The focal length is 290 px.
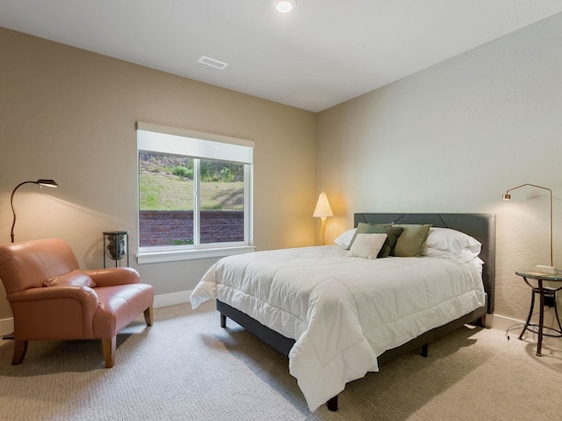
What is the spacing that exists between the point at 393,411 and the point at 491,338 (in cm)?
160

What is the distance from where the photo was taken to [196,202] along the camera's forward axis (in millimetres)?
3811

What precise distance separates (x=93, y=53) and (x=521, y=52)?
4254 mm

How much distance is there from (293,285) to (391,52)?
2.69 metres

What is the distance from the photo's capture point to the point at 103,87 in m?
3.06

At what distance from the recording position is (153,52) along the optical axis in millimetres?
3021

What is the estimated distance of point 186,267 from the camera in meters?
3.62

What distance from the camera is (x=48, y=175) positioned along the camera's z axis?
279 centimetres

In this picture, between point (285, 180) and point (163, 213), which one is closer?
point (163, 213)

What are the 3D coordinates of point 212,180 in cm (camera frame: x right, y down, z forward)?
(-96, -42, 395)

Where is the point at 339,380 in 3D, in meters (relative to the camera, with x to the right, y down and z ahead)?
(0.31, 0.92, 1.56)

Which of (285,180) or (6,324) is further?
(285,180)

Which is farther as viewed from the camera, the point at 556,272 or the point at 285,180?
the point at 285,180

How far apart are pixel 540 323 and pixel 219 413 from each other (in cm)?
255

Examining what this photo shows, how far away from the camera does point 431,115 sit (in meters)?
3.40

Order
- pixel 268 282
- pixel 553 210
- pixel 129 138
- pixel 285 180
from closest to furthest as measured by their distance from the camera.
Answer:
1. pixel 268 282
2. pixel 553 210
3. pixel 129 138
4. pixel 285 180

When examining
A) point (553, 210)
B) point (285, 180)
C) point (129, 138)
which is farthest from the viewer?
point (285, 180)

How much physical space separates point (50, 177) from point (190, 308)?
6.62 ft

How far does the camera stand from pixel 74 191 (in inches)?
115

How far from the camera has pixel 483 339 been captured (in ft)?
8.65

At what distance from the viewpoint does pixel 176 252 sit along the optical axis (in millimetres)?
3493

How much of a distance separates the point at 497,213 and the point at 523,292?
0.75 meters

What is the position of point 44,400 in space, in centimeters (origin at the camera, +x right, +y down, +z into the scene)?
(-143, 115, 169)
